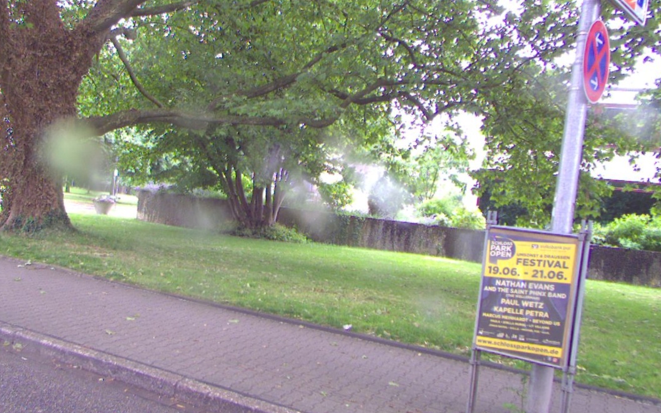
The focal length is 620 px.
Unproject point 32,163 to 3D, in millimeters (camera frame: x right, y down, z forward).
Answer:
(-6422, -909, 12499)

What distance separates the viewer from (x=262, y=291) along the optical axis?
939 cm

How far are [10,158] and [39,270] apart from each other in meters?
3.73

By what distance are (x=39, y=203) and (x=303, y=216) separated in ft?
51.5

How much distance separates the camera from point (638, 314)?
13649 mm

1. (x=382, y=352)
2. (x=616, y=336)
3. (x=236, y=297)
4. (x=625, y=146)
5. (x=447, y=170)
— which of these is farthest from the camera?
(x=447, y=170)

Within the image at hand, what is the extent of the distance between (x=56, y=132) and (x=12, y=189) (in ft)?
5.07

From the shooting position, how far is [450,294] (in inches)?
500

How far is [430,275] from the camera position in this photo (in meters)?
16.7

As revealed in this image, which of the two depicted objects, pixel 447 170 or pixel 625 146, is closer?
pixel 625 146

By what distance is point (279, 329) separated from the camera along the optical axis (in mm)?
7660

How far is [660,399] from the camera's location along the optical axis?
649 centimetres

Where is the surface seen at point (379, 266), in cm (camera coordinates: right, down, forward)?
(131, 164, 1783)

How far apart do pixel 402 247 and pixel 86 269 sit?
712 inches

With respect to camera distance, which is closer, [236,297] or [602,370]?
[602,370]

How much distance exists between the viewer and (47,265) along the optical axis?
381 inches

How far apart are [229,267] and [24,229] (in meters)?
4.53

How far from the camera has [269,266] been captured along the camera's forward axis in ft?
46.5

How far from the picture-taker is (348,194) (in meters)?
28.1

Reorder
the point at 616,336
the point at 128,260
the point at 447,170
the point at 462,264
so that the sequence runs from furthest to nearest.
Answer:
the point at 447,170, the point at 462,264, the point at 128,260, the point at 616,336

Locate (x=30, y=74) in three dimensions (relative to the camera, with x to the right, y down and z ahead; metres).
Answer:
(-6.38, -2.73, 12.38)

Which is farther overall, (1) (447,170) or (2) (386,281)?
(1) (447,170)

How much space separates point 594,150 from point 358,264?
20.8ft
